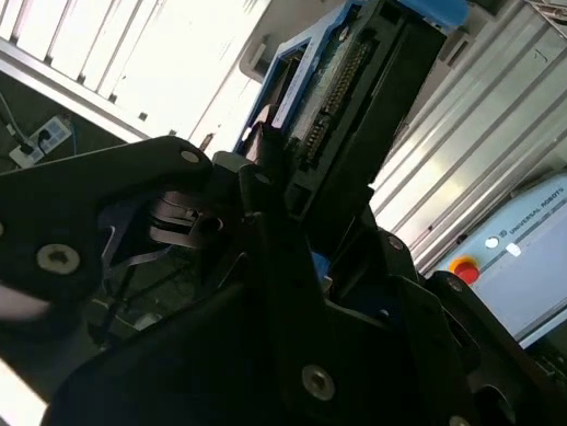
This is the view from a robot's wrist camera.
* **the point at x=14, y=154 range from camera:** 56 in
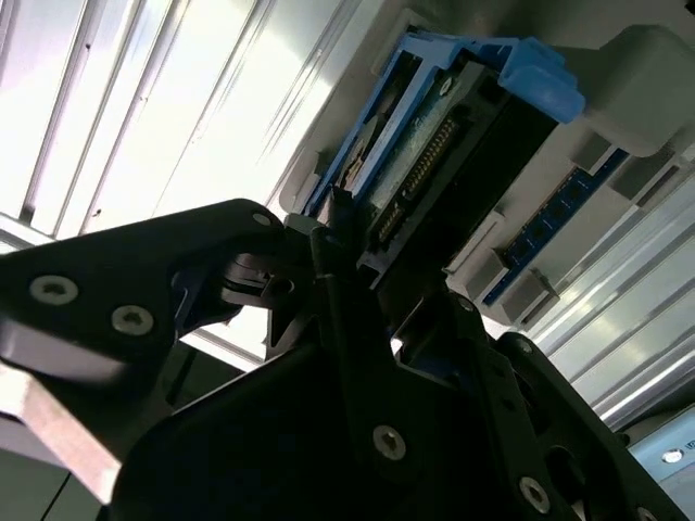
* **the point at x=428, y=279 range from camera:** 5 in
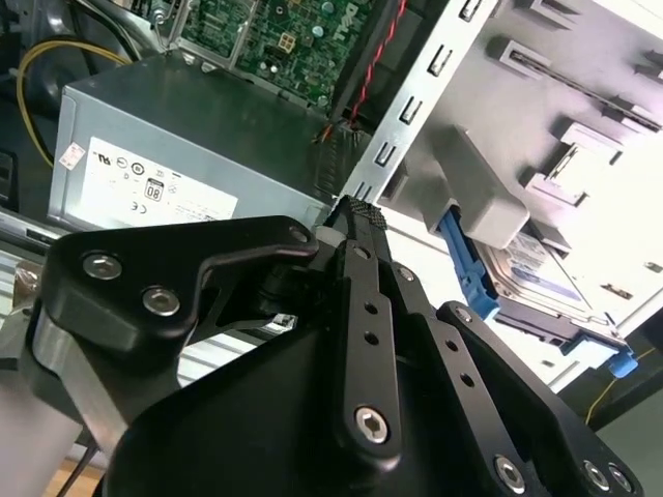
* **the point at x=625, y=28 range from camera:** 12 in
